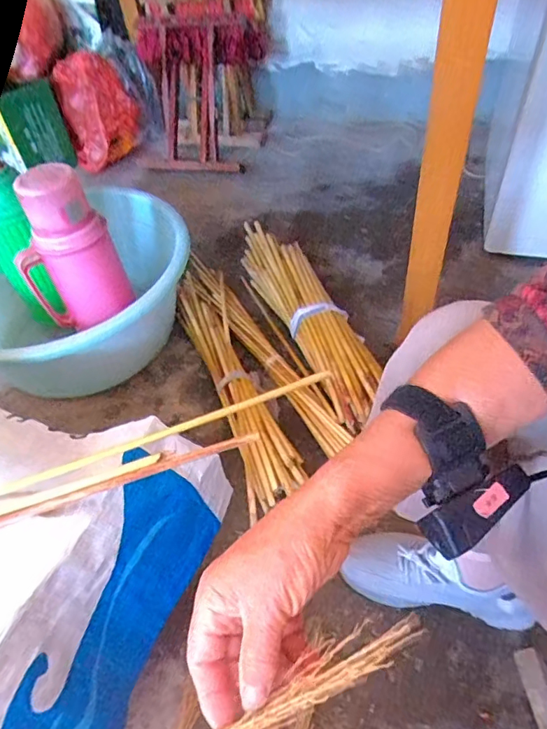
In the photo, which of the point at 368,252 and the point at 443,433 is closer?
the point at 443,433

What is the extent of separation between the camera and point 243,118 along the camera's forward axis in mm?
1432

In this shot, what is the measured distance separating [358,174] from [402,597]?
0.986 metres

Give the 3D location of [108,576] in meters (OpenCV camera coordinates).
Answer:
(-0.156, 0.201, 0.469)

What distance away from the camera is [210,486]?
57.3cm

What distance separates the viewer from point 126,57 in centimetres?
133.6

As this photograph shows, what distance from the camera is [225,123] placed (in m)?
1.396

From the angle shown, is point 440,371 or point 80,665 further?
point 80,665

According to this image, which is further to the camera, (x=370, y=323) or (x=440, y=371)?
(x=370, y=323)

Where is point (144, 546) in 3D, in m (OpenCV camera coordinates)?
(-0.132, 0.186, 0.506)

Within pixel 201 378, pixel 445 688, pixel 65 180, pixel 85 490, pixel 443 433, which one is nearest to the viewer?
pixel 443 433

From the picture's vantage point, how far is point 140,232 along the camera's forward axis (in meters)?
1.014

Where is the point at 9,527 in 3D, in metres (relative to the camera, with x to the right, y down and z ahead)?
(-0.232, 0.143, 0.435)

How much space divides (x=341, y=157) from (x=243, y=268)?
46.1 centimetres

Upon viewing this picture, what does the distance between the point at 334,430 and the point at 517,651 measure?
0.358 meters

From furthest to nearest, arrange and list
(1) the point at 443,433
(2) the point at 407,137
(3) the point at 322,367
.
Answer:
1. (2) the point at 407,137
2. (3) the point at 322,367
3. (1) the point at 443,433

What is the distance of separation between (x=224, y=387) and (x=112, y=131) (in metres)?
0.941

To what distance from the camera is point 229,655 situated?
282mm

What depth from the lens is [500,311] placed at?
312mm

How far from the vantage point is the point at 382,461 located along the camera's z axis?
289mm

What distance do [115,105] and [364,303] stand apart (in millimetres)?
928

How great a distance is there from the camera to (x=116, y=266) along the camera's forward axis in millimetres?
832

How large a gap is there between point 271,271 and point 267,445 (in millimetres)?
392
